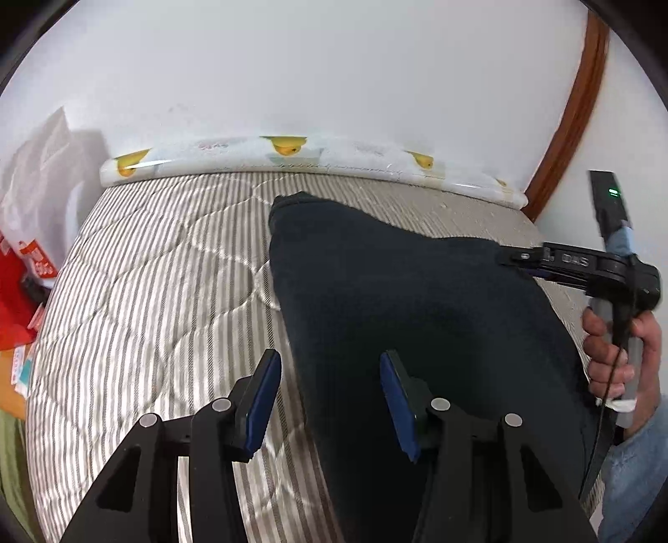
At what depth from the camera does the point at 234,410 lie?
0.074 m

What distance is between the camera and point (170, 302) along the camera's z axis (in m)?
0.184

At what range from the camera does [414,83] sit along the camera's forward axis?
317 millimetres

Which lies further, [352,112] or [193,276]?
[352,112]

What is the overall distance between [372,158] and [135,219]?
352mm

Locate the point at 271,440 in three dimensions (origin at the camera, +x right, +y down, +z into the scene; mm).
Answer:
(-37, 95, 138)

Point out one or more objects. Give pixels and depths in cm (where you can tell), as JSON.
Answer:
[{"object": "dark garment", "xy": [397, 301]}, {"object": "striped quilted bedcover", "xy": [159, 293], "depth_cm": 18.8}]

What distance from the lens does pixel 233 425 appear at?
0.070m

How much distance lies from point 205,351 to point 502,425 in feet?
0.593

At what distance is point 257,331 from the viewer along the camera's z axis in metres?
0.186

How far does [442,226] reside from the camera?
0.337 m

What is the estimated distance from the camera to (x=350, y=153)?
0.358m

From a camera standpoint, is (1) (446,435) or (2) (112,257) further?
(2) (112,257)

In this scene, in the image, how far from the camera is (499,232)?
38.6 cm

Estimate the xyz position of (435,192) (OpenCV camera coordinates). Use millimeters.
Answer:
(191, -174, 412)

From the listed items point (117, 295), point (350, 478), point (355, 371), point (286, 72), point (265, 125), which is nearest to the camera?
point (350, 478)

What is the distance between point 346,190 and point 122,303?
310 millimetres

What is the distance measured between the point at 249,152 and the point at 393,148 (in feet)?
0.796
